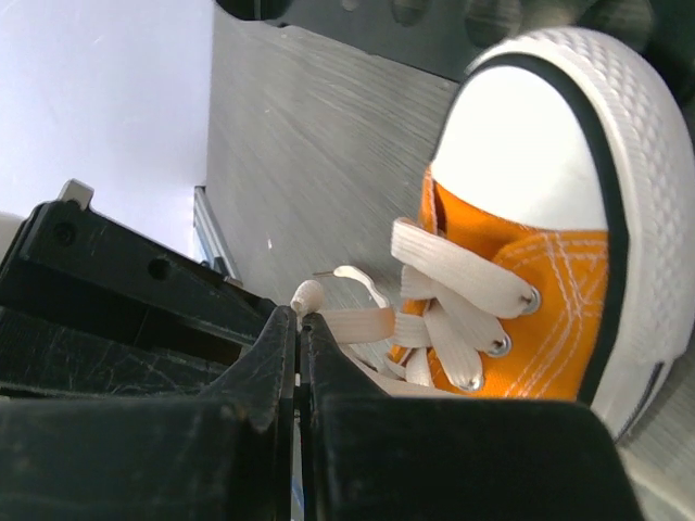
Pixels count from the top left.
From the lens, the spot at <171, 172> is about 780 millimetres away.
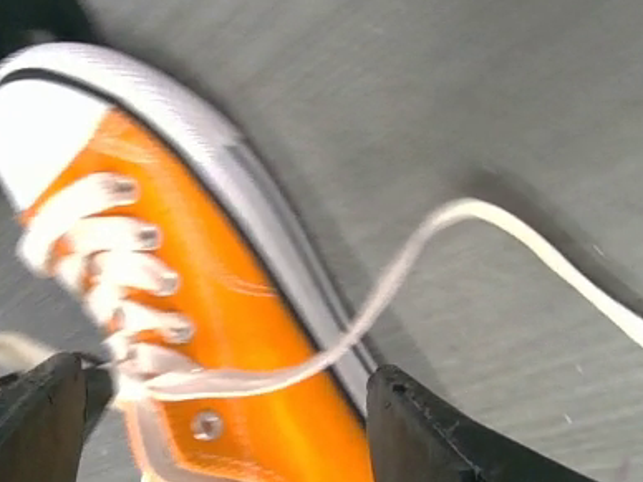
From the lens, the shoe located at <262, 398> is about 227 millimetres away.
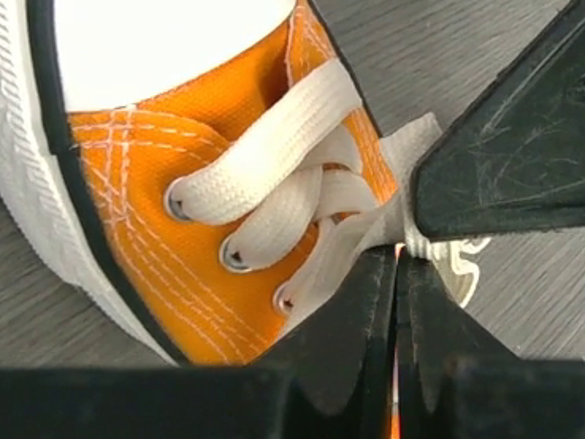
From the lens, the shoe located at <194, 192> is about 132 millimetres away.
